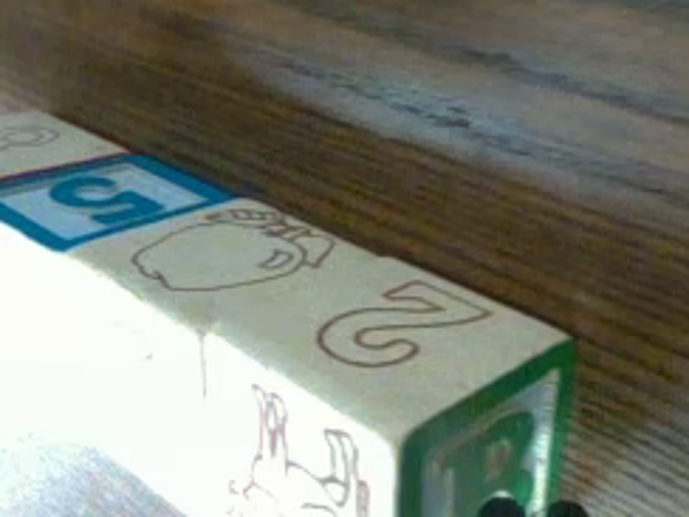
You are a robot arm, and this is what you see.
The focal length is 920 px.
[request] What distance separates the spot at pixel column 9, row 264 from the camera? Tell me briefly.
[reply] 14.0 cm, roughly.
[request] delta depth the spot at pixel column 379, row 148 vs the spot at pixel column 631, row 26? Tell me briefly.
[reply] 3.3 cm.
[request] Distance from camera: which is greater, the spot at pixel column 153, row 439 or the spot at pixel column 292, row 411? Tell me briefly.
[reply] That would be the spot at pixel column 153, row 439.
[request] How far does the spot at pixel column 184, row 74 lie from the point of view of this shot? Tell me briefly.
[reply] Depth: 15.1 cm.
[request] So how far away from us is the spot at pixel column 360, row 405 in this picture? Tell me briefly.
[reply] I'd estimate 9.5 cm.
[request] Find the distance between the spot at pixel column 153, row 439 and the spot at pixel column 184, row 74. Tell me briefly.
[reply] Roughly 5.8 cm in a straight line.
